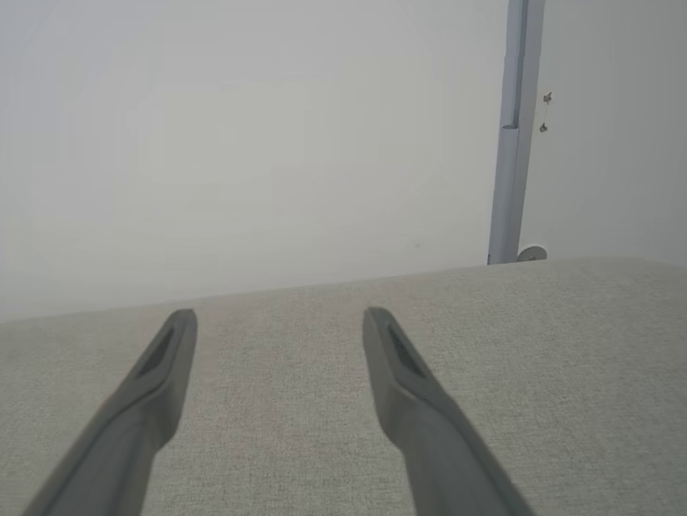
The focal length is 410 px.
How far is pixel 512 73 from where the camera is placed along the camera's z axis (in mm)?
552

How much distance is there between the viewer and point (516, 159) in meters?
0.607

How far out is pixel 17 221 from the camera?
19.91 inches

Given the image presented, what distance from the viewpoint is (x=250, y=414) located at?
286 mm

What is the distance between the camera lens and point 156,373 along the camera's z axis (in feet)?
0.252

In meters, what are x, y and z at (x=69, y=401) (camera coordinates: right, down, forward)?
(-0.226, 0.121, 0.308)

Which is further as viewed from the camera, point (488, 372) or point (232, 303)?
point (232, 303)

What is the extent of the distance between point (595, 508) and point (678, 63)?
23.38 inches

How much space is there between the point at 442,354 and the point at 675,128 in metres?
0.537

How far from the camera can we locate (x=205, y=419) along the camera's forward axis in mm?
283

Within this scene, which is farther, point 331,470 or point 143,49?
point 143,49

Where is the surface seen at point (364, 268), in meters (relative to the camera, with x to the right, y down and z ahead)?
(0.029, 0.014, 0.629)

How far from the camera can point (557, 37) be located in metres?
0.541

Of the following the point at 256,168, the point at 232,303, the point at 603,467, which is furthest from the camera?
the point at 256,168

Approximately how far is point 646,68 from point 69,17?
0.717 meters

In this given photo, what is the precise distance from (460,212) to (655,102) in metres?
0.286

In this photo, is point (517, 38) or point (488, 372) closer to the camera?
point (488, 372)

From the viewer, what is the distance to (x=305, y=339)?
1.162 feet

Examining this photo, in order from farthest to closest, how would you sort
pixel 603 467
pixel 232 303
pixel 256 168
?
pixel 256 168 > pixel 232 303 > pixel 603 467

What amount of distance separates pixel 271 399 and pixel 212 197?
333 millimetres

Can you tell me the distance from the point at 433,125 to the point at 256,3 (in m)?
0.263

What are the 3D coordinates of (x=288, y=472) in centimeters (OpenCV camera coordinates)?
(-3.3, 12.9, 24.8)

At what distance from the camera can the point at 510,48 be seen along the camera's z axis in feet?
1.760
